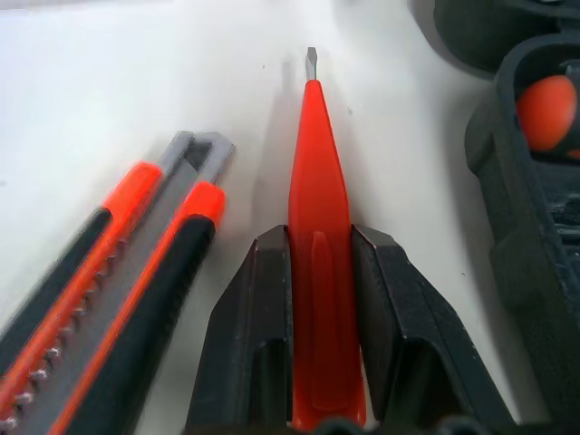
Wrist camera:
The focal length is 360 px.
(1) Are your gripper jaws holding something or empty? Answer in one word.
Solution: Holding
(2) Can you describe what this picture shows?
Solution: A gripper's black jaws hold a thin red-orange tool with a flat metal tip above a white surface, with an orange and black utility knife on the left and a dark case-like object on the right.
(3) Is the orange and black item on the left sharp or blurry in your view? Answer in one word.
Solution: Blurry
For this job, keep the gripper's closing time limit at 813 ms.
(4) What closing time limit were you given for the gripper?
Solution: The closing time limit is 813 ms.
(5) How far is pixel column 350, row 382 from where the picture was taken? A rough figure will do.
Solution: 8 centimetres
